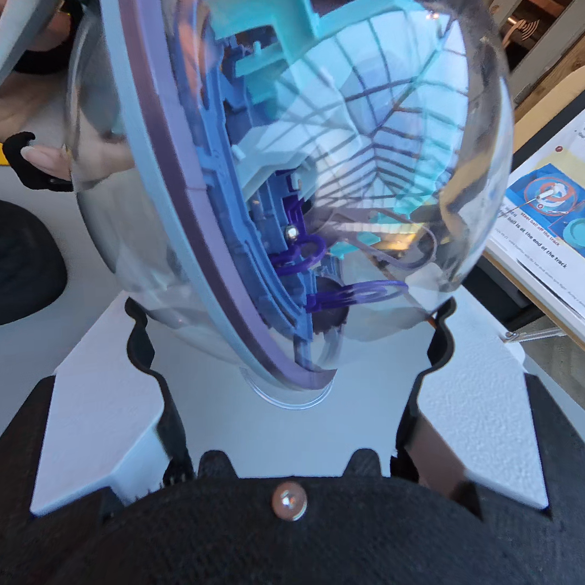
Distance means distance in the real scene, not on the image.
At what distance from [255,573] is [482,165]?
0.354 ft

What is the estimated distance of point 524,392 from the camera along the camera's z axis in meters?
0.073

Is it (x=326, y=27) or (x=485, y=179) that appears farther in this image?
(x=485, y=179)

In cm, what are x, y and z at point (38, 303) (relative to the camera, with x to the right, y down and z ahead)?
(-20.0, 0.9, 23.4)

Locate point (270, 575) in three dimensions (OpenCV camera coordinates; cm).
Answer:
(-0.3, 4.1, 4.2)

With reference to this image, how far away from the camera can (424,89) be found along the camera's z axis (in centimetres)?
7.4

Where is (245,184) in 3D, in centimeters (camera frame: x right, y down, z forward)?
(-1.1, -2.5, 6.9)

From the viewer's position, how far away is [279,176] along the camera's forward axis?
0.246 ft

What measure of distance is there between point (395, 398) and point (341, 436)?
9.4cm

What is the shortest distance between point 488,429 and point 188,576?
0.209 ft

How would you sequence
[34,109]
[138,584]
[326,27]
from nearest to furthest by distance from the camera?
[138,584], [326,27], [34,109]

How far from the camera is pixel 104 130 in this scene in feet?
0.235

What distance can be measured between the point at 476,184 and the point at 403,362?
13.12 inches

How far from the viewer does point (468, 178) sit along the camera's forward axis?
0.279ft

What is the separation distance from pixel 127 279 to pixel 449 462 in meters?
0.096

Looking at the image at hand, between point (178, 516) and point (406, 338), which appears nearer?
point (178, 516)

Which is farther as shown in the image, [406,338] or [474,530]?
[406,338]

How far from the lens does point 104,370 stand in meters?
0.080

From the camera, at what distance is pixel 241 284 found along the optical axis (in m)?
0.064

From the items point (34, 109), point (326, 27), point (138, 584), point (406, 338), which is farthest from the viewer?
point (406, 338)

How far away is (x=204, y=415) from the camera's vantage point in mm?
243

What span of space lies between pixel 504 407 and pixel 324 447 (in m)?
0.232

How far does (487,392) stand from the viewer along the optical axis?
0.240 ft
